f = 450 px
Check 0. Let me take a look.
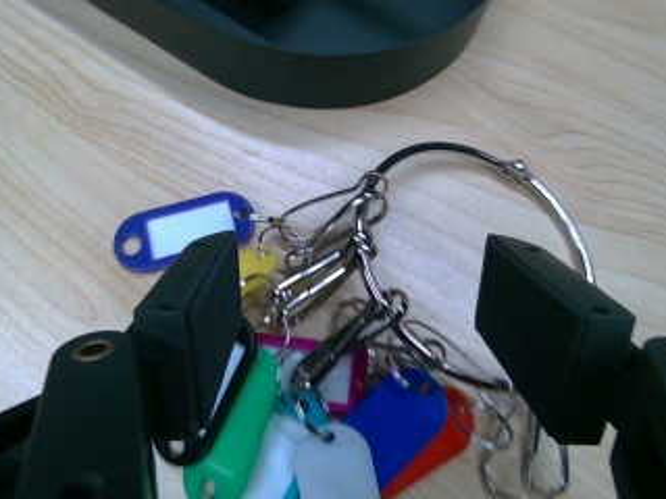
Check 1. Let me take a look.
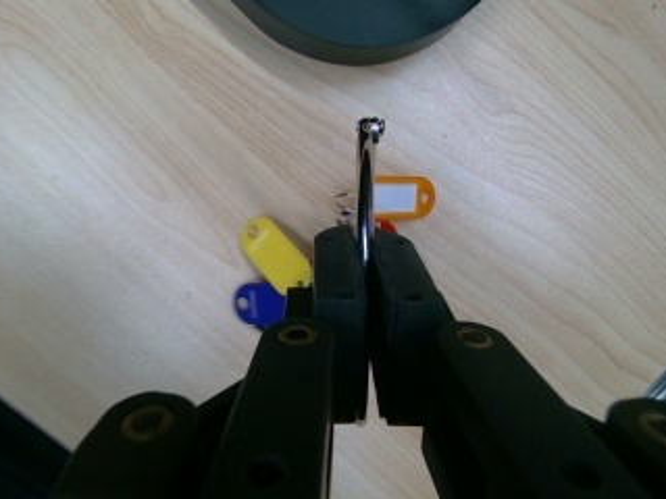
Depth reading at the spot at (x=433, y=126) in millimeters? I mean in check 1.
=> 239 millimetres
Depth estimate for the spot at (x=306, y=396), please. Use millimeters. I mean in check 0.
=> 130 millimetres
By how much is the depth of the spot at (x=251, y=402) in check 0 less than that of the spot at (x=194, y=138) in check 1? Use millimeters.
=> 100 millimetres
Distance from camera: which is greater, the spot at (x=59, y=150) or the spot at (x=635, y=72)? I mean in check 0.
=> the spot at (x=635, y=72)
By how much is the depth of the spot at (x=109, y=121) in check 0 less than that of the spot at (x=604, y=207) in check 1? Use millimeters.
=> 90 millimetres
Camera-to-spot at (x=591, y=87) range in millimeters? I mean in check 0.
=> 189 millimetres
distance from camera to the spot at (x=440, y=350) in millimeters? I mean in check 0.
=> 151 millimetres
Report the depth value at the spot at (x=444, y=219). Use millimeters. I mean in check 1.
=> 245 millimetres
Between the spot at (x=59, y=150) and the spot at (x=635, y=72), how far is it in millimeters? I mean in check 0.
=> 233 millimetres
